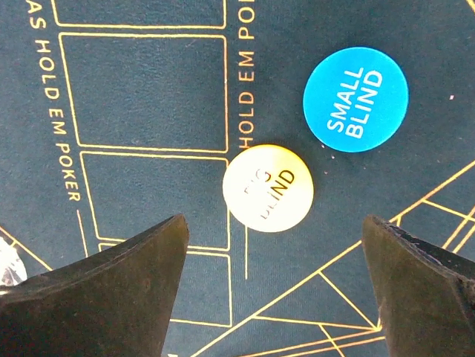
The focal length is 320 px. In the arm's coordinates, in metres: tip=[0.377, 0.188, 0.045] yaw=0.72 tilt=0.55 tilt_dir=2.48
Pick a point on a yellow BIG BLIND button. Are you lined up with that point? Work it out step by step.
Yellow BIG BLIND button: pixel (267, 187)
Where the gripper would land: (280, 197)
Gap right in the picture: about -0.007 m
Gap up in the picture: about 0.005 m
Picture right, in the arm's axes = (cos(yaw), sin(yaw)) = (cos(0.72), sin(0.72)) = (0.752, 0.659)
Picture up, in the arm's axes = (-sin(yaw), cos(yaw)) = (-0.659, 0.752)
Move = gap right * picture right + gap up * picture up = -0.007 * (0.752, 0.659) + 0.005 * (-0.659, 0.752) = (-0.009, -0.001) m
Target = tip + move = (0.377, 0.188) + (-0.009, -0.001) = (0.368, 0.187) m
Distance to move = sqrt((-0.009)^2 + (-0.001)^2) = 0.009 m
Lined up (within 0.02 m)? 0.009 < 0.02, so yes
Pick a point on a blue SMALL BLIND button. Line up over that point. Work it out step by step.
Blue SMALL BLIND button: pixel (356, 99)
Where the gripper would land: (280, 197)
Gap right in the picture: about 0.037 m
Gap up in the picture: about 0.053 m
Picture right, in the arm's axes = (cos(yaw), sin(yaw)) = (cos(0.72), sin(0.72)) = (0.752, 0.659)
Picture up, in the arm's axes = (-sin(yaw), cos(yaw)) = (-0.659, 0.752)
Move = gap right * picture right + gap up * picture up = 0.037 * (0.752, 0.659) + 0.053 * (-0.659, 0.752) = (-0.007, 0.064) m
Target = tip + move = (0.377, 0.188) + (-0.007, 0.064) = (0.370, 0.252) m
Distance to move = sqrt((-0.007)^2 + 0.064^2) = 0.064 m
Lined up before the move (within 0.02 m)? 0.064 >= 0.02, so no
